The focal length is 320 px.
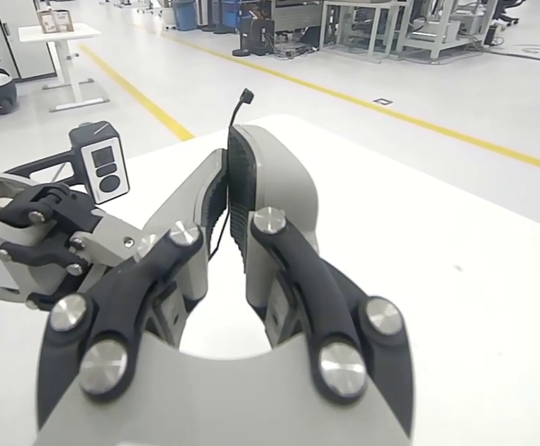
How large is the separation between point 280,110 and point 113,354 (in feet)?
8.609

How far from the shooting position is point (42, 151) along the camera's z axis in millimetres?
1877

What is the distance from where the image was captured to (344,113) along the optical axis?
8.143ft

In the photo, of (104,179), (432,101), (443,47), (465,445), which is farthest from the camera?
(443,47)

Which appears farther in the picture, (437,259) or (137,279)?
(437,259)

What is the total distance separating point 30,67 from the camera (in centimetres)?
287.0

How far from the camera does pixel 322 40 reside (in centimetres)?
400.2

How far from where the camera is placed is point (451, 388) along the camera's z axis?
359mm

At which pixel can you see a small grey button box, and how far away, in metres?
[105,162], 0.246 metres

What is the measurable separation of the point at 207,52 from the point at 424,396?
4484 millimetres

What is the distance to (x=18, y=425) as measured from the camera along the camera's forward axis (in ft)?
2.878

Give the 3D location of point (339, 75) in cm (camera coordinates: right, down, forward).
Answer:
(74.9, -159.0, 322.6)

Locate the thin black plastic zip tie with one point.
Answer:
(247, 95)

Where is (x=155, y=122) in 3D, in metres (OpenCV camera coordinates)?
(-0.902, -0.787, 2.277)

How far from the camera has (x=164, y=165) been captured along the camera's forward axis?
1.994 feet

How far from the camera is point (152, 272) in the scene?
0.252 feet

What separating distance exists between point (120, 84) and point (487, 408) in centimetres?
348.4

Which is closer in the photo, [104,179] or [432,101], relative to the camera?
[104,179]

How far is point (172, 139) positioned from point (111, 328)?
2.205 meters
